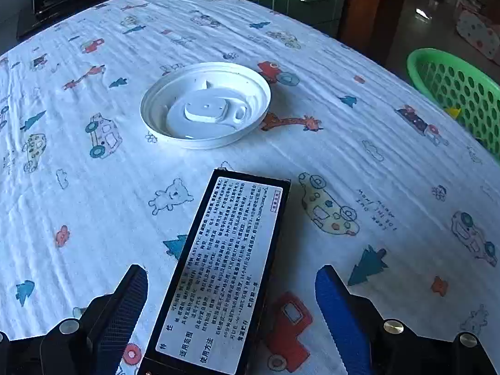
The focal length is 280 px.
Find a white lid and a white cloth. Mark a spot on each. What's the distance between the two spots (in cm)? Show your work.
White lid: pixel (205, 105), depth ≈ 20.6 cm
White cloth: pixel (72, 219), depth ≈ 16.5 cm
Gap in the image plane ≈ 11.9 cm
Depth gap = 20.6 - 16.5 = 4.1 cm
Distance = sqrt(gap in the image plane^2 + depth gap^2) = sqrt(11.9^2 + 4.1^2) = 12.6 cm
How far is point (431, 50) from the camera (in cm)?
32.8
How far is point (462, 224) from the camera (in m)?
0.154
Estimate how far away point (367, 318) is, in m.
0.077
